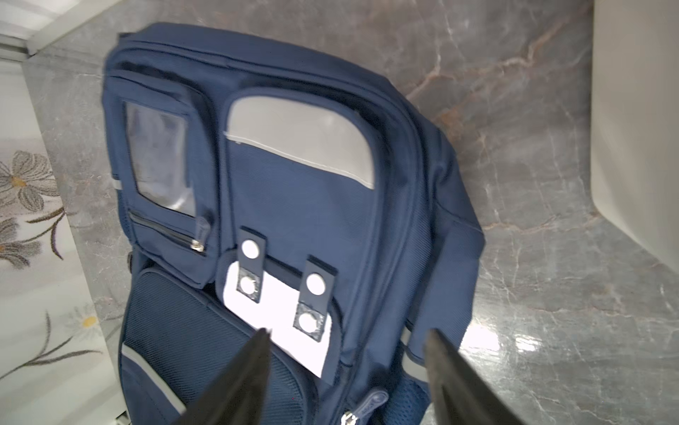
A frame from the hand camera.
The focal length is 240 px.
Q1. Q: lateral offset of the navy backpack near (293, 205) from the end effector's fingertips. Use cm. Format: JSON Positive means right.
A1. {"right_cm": -3.2}

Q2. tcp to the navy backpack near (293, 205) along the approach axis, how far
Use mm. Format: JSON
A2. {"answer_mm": 77}

